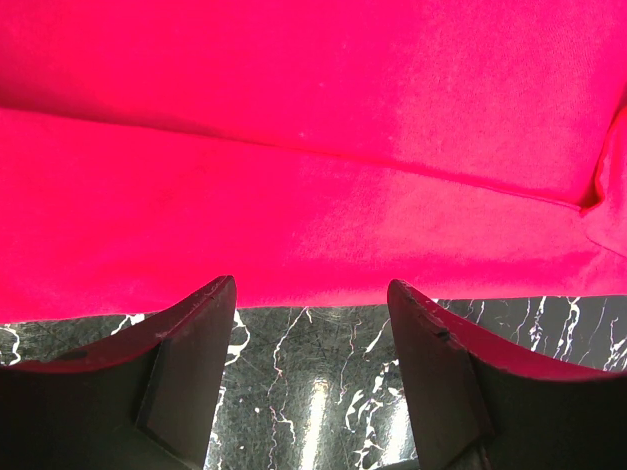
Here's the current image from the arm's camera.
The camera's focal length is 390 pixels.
Q: please estimate depth for the spot at (20, 229)
A: 16.5 cm
Q: How far does the camera sit from the spot at (22, 232)?
A: 16.5 cm
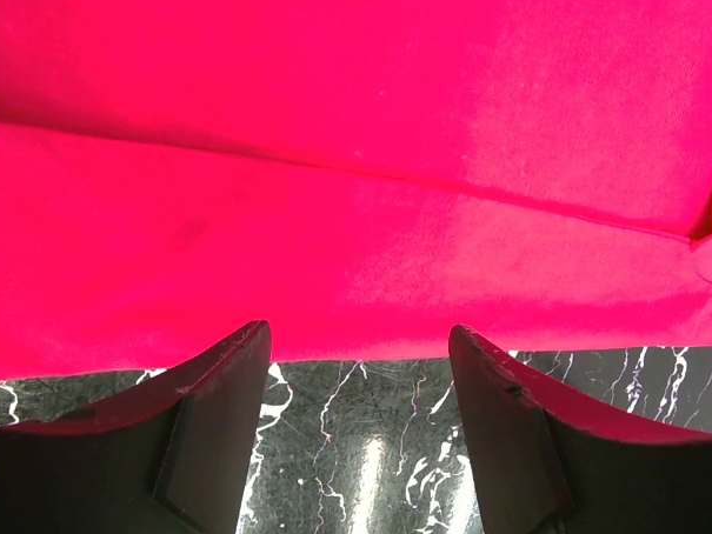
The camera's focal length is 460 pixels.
Q: please estimate depth for the spot at (75, 265)
A: 16.9 cm
Q: How far does the camera sit from the spot at (92, 396)?
A: 19.2 cm
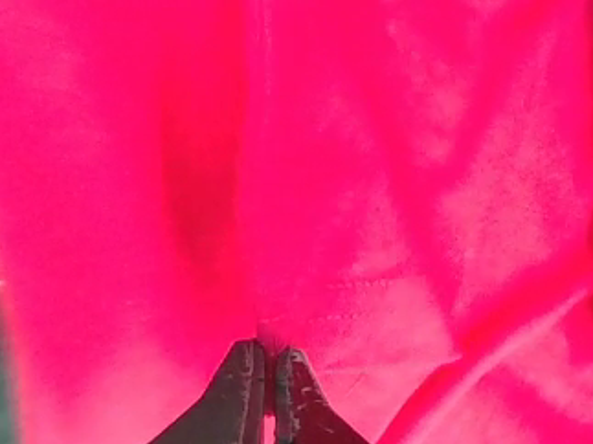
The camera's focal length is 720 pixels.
Q: please estimate depth for the spot at (54, 329)
A: 15.4 cm
Q: How far does the camera sit from the spot at (432, 127)?
A: 16.8 cm
